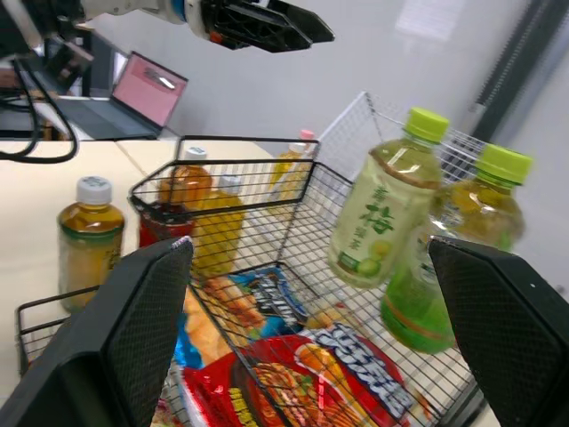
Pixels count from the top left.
[request] Given point (360,326) and point (491,265), return the one closer to the camera.
[reply] Point (491,265).
[request] So is point (412,288) further from the camera than 110 millimeters, would you say? Reply YES or NO.
[reply] YES.
[request] Hey, which is nearer the camera, point (202,326) or point (392,152)?
[reply] Point (392,152).
[request] Looking at this photo, what's the depth of point (315,381)? (Unit: millimeters) No need to be exact.
[reply] 276 millimeters.
[request] How far is point (516,155) from me, looking through this camera? (Unit: millimeters) No need to be exact.
[reply] 200 millimeters.
[request] What is the direct line distance between point (491,265) and point (360,326)? (Unit: millimeters) No need to be exact.
[reply] 276 millimeters.
[request] How far is point (516,155) from point (315,381)? (Unit: millimeters) No need to be exact.
[reply] 215 millimeters.
